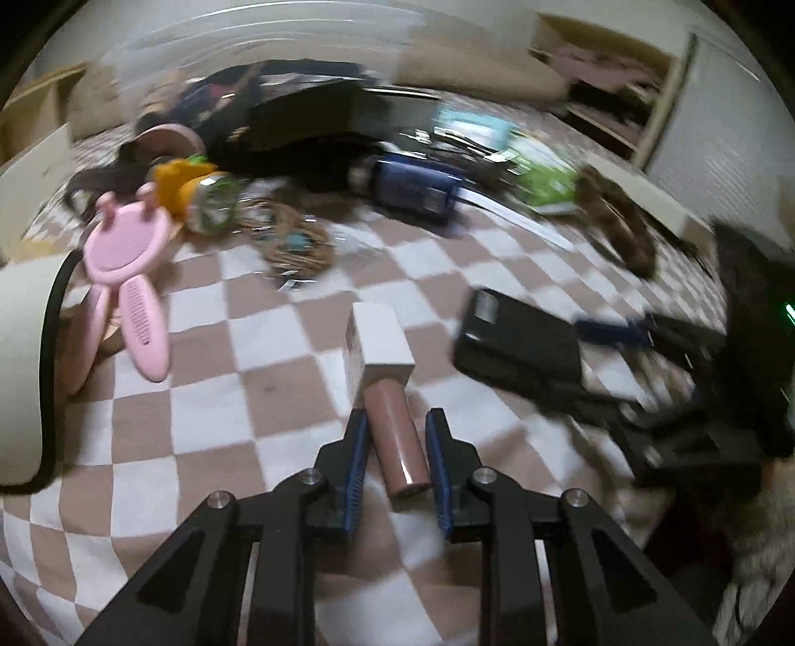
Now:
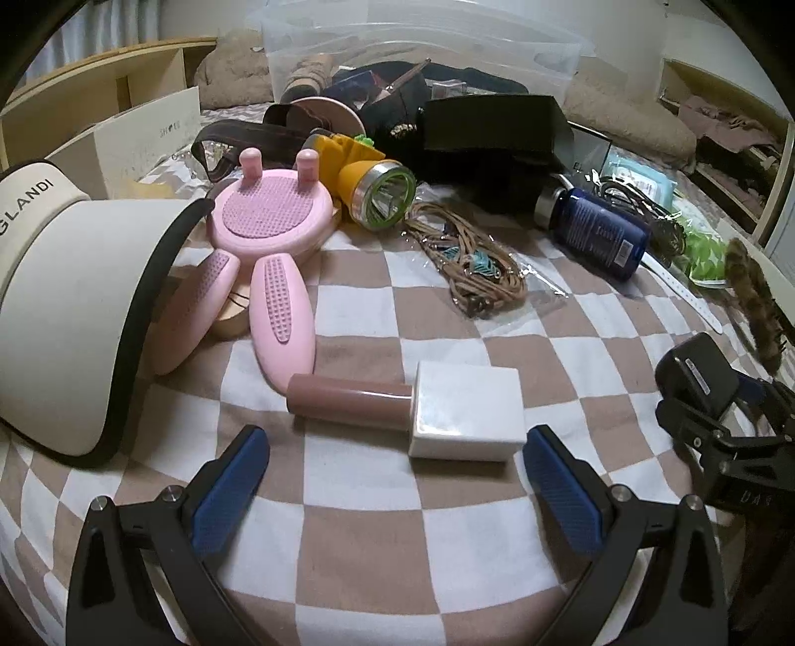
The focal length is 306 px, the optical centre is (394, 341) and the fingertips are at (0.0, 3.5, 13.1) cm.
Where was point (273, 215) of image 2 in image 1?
[128, 246]
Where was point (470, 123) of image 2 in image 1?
[282, 121]
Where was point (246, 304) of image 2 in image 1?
[119, 322]
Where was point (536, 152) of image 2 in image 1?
[341, 133]
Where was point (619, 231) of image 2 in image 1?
[430, 182]
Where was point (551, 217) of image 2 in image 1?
[368, 185]
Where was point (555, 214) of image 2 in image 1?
[372, 181]
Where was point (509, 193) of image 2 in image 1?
[330, 171]
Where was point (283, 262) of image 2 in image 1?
[139, 282]
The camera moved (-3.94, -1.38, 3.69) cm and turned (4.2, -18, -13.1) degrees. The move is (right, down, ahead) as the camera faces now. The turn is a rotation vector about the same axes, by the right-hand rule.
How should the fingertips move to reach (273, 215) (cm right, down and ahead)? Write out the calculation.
In image 1: (128, 246)
Lens distortion: too large to triangulate
Depth ≈ 14.3 cm
Right of the camera ≈ -6.4 cm
Down from the camera ≈ -6.6 cm
From the fingertips = (right, down, depth) − fingertips = (-6.4, -6.6, 14.3) − (0.0, 3.5, 13.1) = (-6.4, -10.1, 1.2) cm
Would the fingertips close on that exact spot? no
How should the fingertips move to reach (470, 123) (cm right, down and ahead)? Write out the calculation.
In image 1: (282, 121)
Lens distortion: too large to triangulate
Depth ≈ 17.0 cm
Right of the camera ≈ 5.3 cm
Down from the camera ≈ -15.3 cm
From the fingertips = (right, down, depth) − fingertips = (5.3, -15.3, 17.0) − (0.0, 3.5, 13.1) = (5.3, -18.8, 3.9) cm
Would the fingertips close on that exact spot? no
